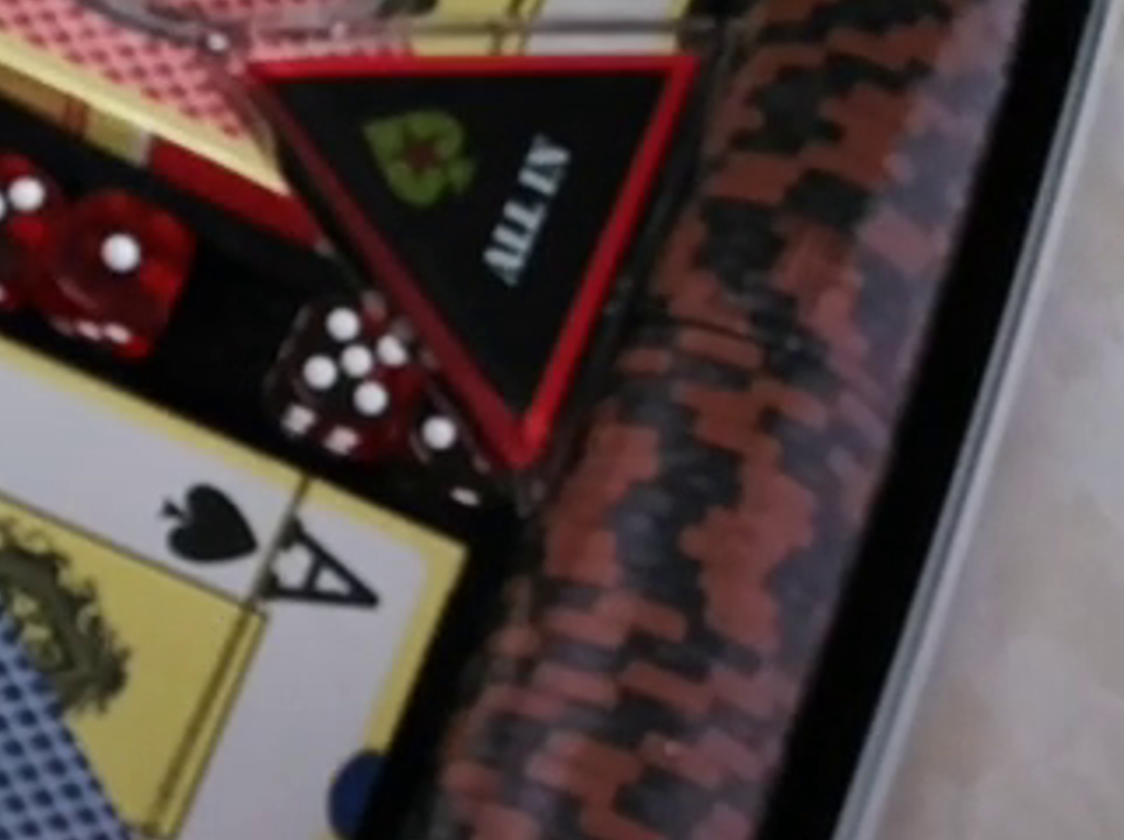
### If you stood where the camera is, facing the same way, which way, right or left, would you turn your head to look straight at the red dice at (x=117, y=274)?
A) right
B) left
B) left

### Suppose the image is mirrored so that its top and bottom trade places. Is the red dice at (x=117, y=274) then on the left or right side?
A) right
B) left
B) left

